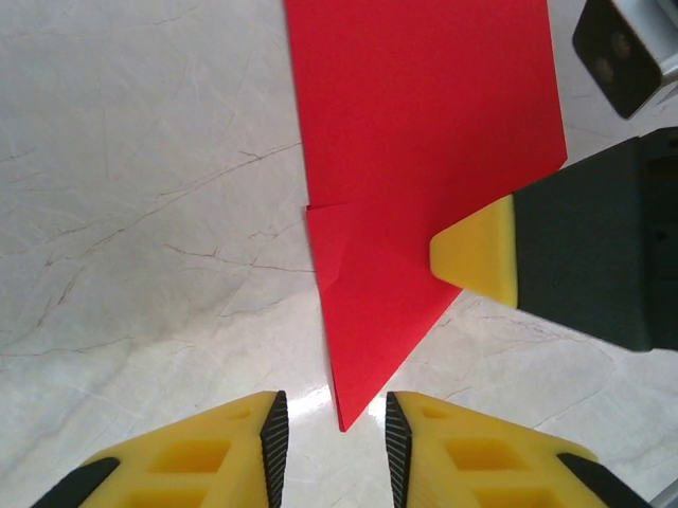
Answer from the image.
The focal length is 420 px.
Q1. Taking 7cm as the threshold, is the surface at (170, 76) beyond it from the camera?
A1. Yes.

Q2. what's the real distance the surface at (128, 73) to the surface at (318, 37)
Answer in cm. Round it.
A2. 7cm.

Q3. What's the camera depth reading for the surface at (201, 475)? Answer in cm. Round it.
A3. 6cm.

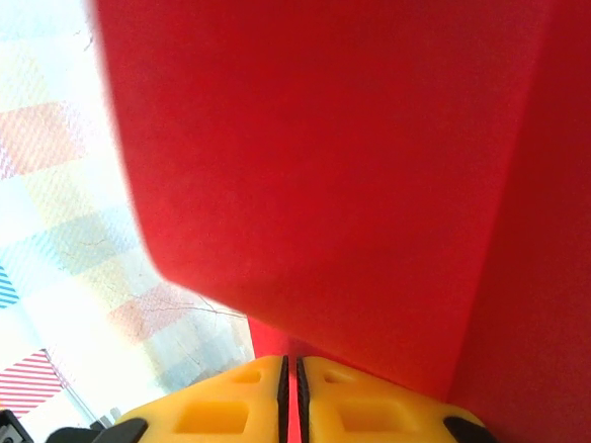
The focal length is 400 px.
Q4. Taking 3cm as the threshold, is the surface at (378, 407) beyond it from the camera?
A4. Yes.

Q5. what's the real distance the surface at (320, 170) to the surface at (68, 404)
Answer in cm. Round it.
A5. 77cm.

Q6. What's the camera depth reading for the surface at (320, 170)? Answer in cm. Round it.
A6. 7cm.

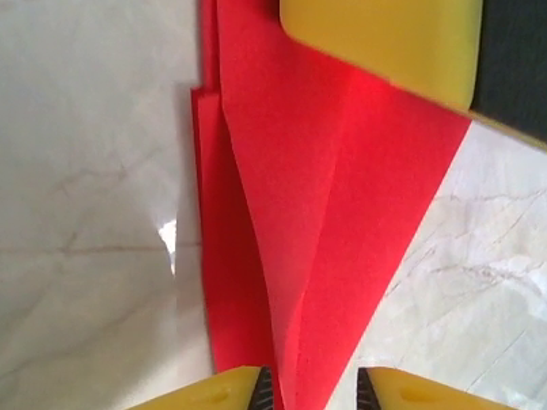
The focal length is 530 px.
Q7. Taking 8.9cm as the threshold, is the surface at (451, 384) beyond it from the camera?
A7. Yes.

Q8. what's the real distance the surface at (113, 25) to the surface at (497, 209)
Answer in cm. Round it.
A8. 15cm.

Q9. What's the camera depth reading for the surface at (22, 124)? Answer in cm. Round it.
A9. 7cm.

